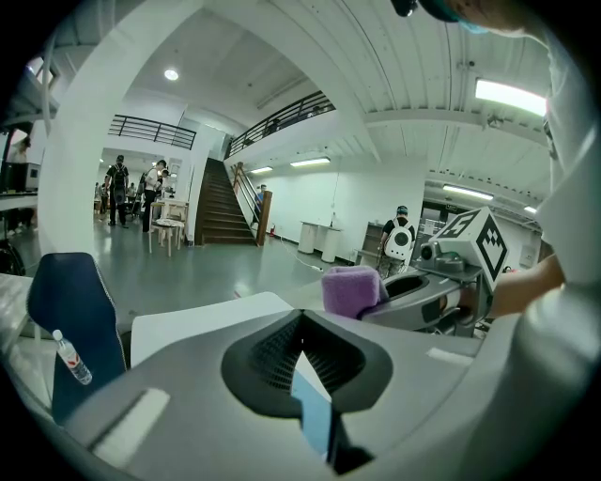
distance camera the point at [423, 232] 3.80 metres
In this image, is the point at [305, 228] over 7 metres away from the camera? No
Work out how far the point at [317, 178] is from the camera's viewpoint. 3.53 metres
What distance separates the point at [262, 110] from the camera? 5.06 metres
At what distance from the camera does the point at [306, 234] appear? 3.30 metres
